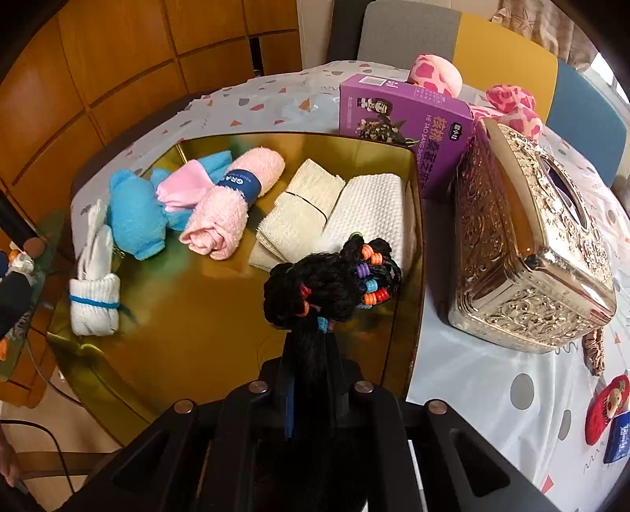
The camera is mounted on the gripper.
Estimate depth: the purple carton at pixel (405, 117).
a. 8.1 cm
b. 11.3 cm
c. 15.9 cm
c
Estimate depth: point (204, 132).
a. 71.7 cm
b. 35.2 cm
b
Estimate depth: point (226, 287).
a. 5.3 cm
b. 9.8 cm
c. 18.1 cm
c
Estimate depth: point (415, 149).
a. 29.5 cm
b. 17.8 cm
b
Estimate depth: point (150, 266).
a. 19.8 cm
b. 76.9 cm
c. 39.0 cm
a
